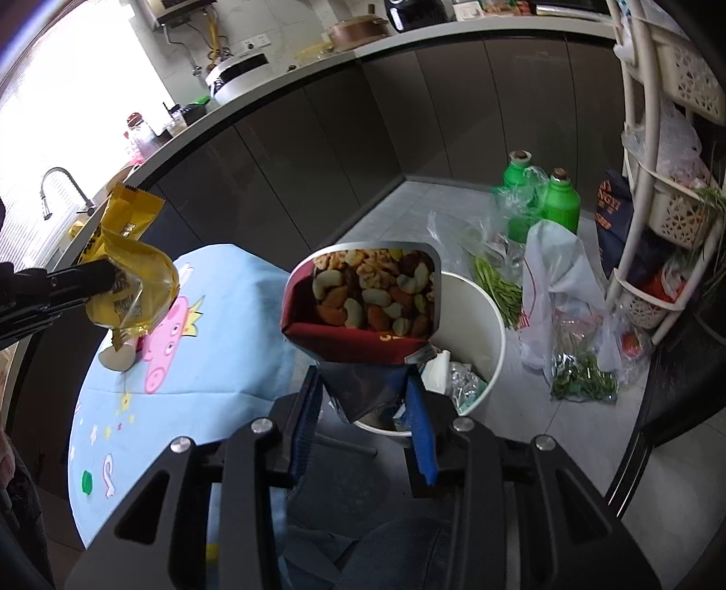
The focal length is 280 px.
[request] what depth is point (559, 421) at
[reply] 53.0 cm
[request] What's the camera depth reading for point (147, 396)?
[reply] 23.1 cm
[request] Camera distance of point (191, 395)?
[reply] 20.4 cm
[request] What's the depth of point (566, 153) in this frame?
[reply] 71.1 cm
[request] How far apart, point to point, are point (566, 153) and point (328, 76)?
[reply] 101.1 cm
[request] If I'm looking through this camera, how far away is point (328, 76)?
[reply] 91.1 cm
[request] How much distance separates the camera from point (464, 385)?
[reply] 36.2 cm
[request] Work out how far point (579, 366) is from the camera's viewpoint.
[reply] 51.9 cm
